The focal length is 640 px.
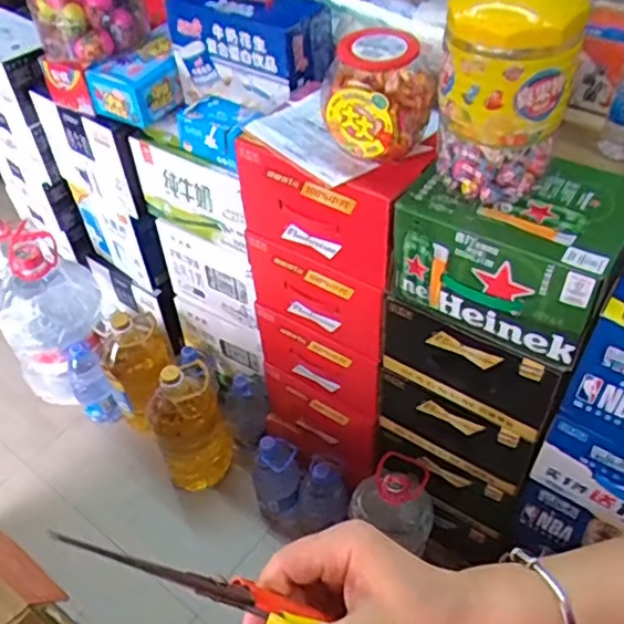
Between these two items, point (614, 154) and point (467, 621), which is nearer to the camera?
point (467, 621)

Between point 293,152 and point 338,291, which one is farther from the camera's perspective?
point 338,291

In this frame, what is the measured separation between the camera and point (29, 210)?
1.797 meters

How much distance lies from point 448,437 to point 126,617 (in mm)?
757

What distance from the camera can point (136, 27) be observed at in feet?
4.207

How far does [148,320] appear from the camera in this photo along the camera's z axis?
161.4cm

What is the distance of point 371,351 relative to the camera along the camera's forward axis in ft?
3.615

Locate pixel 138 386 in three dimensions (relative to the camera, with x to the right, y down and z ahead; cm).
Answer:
(-41.6, 17.9, 154.7)

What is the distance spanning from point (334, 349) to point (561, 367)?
0.424 metres

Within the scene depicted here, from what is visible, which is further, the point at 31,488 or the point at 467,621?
the point at 31,488

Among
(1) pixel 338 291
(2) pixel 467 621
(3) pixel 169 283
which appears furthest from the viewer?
(3) pixel 169 283

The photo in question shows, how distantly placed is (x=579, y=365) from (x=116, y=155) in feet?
3.208

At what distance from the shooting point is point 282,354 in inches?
50.48

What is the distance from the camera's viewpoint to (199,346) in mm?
1591

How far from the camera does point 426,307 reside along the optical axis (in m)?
0.932

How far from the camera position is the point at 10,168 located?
1.713 m

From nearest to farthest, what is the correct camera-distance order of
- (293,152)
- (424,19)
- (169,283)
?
(293,152) → (424,19) → (169,283)

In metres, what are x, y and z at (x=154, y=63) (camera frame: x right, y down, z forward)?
(-0.307, -0.484, 1.256)

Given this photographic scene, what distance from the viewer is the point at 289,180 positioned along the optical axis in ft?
3.121

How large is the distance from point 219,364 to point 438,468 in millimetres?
637

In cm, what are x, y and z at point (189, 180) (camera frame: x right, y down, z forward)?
(-23.6, -25.3, 124.3)

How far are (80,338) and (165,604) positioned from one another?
0.667 m

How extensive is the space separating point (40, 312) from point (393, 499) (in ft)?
3.115
